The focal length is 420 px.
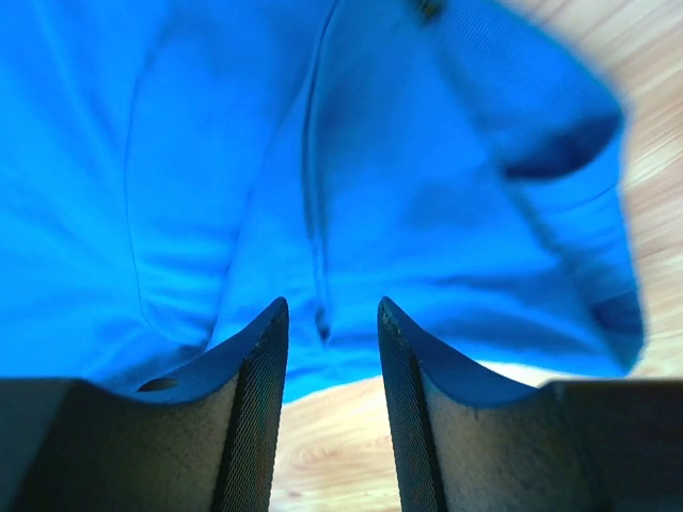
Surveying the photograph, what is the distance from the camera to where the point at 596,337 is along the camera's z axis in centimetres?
17.3

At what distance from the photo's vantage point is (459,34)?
0.396 feet

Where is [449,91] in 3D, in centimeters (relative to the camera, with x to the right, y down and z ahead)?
(3.6, -5.2, 13.2)

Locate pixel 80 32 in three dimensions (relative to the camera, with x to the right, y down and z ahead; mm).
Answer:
(-85, -73, 135)

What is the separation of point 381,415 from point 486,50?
0.793 feet

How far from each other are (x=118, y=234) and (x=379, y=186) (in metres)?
0.13

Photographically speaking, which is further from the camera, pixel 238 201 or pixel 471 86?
pixel 238 201

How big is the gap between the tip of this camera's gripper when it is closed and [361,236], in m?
0.04

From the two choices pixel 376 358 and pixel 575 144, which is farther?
pixel 376 358

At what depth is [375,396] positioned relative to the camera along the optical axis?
273 mm

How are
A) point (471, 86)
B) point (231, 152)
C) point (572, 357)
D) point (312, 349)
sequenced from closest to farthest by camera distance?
point (471, 86)
point (231, 152)
point (572, 357)
point (312, 349)

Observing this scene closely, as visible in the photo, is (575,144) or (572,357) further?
(572,357)

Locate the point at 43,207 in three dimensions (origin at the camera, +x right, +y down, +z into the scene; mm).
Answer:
(-138, -22, 192)

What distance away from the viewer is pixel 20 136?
0.547 ft

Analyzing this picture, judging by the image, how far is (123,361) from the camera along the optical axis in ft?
0.92

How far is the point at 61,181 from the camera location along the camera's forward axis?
0.589 ft

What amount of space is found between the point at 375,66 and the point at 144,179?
10.5 cm

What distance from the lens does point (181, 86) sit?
0.14 m

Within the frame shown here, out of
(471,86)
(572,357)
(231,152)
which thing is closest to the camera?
(471,86)

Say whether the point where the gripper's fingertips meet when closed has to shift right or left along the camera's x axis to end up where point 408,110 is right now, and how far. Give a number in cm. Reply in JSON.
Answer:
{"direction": "right", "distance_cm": 2.5}

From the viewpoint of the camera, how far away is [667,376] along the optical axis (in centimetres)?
21.6

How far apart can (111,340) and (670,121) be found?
0.30 m

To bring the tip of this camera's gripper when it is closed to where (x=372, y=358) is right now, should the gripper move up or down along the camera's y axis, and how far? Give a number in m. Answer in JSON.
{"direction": "down", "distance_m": 0.036}

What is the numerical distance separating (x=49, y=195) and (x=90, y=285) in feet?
0.20

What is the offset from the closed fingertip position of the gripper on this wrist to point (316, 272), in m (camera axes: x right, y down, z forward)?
(-0.008, -0.012, 0.038)

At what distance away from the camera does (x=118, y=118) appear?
0.504 feet

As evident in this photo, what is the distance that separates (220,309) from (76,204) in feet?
0.28
